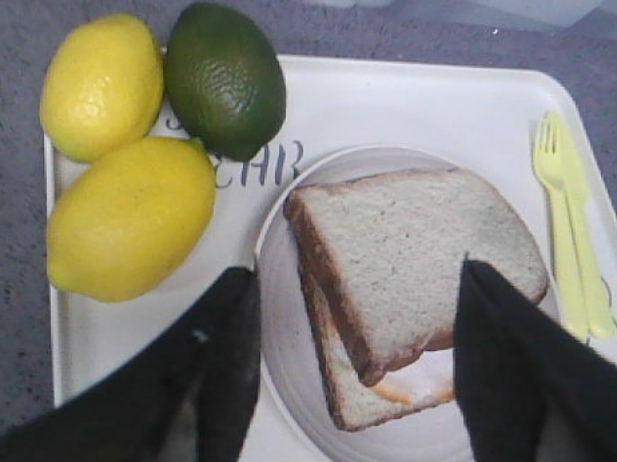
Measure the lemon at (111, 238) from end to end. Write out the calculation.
True span ≈ 8.8 cm
Endpoints: (61, 289), (202, 148)
Apparent span = √((202 − 61)² + (289 − 148)²) = 199 px
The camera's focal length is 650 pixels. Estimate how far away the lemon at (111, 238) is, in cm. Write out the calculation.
Depth = focal length × true span / apparent span = 650 × 8.8 / 199 = 28.7 cm
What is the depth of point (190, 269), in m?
0.341
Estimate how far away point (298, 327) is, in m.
0.354
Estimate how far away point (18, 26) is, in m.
0.358
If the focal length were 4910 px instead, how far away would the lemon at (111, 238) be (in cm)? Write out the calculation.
Depth = focal length × true span / apparent span = 4910 × 8.8 / 199 = 217.1 cm
